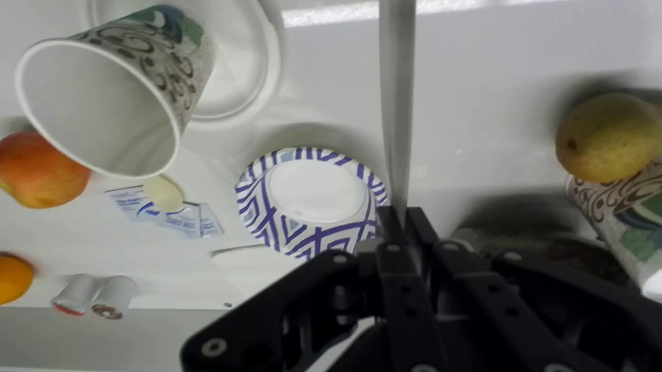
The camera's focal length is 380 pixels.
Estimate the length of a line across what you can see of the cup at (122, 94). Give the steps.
Real size ≈ 9.0 cm
Edge pixels: (101, 24), (148, 176)
Size in the image = √((148 - 101)² + (176 - 24)²) = 159 px
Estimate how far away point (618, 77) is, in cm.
28.3
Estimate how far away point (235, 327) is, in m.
0.091
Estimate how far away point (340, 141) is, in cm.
35.0
